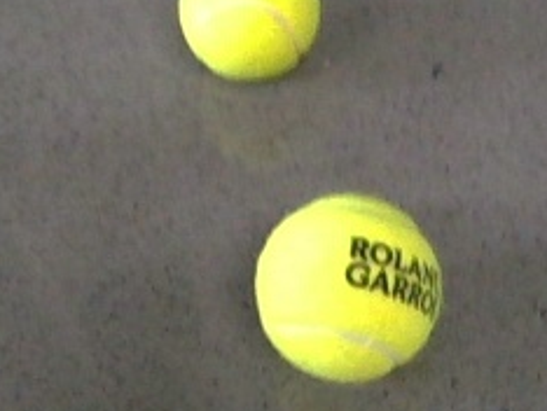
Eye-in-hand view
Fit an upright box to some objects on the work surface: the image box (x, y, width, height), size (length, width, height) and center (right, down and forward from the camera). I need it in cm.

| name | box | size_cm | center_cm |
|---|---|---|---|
| yellow tennis ball | [255, 194, 187, 189] | [6.1, 5.7, 6.2] | [2.8, 4.0, 34.1] |

